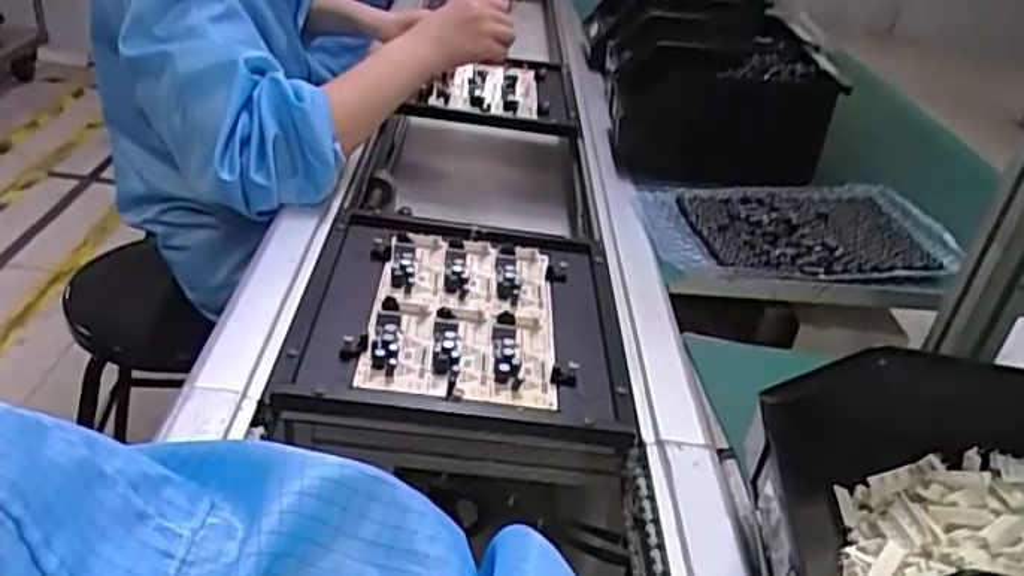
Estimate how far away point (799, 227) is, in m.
0.706
